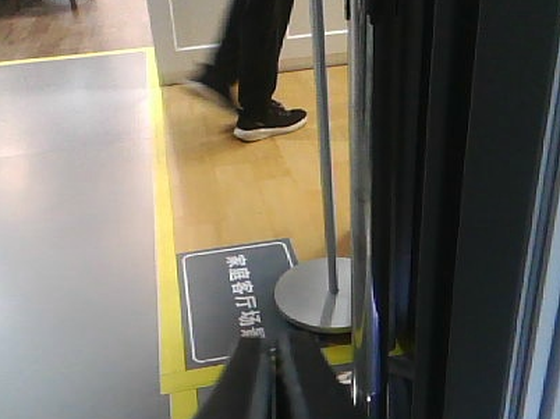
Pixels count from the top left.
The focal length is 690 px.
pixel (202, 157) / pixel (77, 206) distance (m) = 0.45
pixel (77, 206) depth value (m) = 2.11
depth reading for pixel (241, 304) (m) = 1.63
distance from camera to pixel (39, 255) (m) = 1.89
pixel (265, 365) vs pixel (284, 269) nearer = pixel (265, 365)
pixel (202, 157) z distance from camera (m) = 2.33
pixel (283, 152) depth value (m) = 2.31
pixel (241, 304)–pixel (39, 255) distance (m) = 0.63
